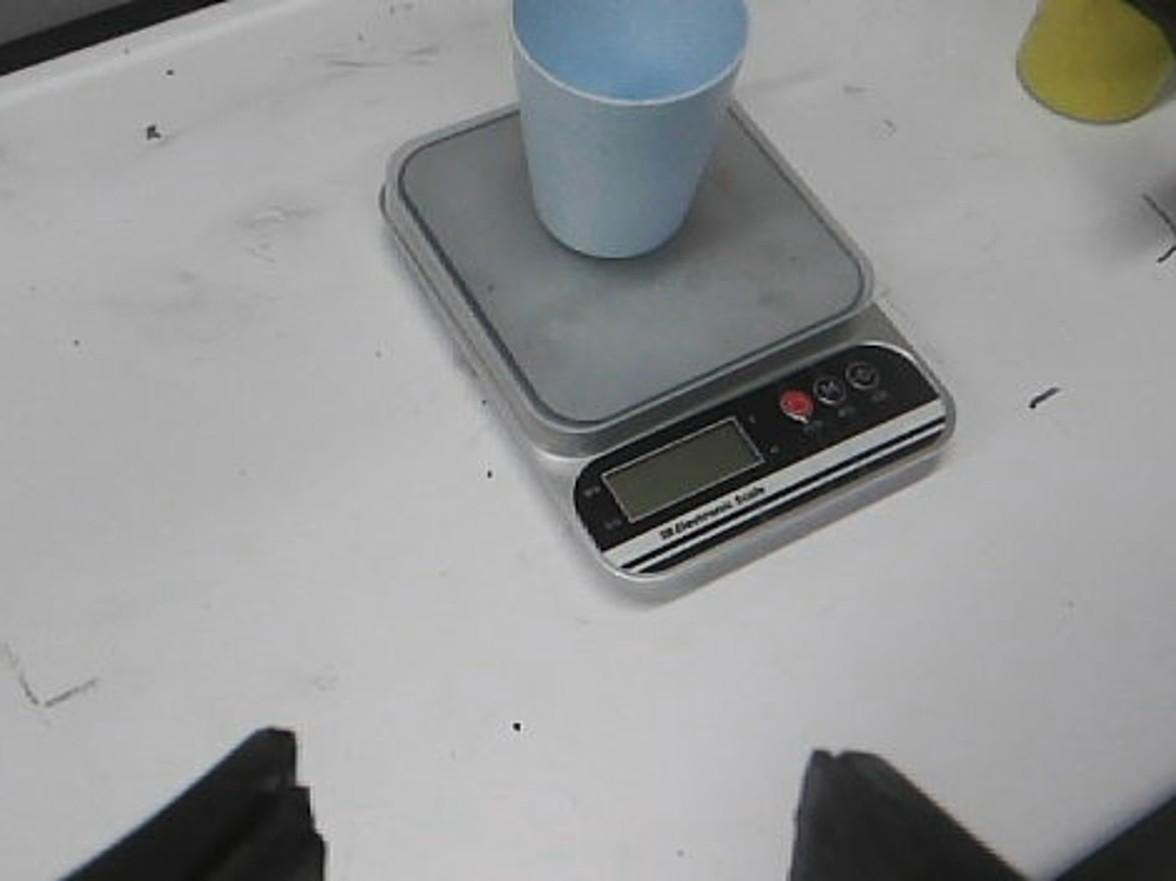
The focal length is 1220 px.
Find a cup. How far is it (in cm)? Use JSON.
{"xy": [651, 126], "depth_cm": 37.4}
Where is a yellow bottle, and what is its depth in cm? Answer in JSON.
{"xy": [1094, 61], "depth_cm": 52.1}
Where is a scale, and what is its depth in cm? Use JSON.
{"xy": [711, 394], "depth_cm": 43.0}
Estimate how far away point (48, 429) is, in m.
0.442
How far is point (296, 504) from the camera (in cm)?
43.2
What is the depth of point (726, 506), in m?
0.416
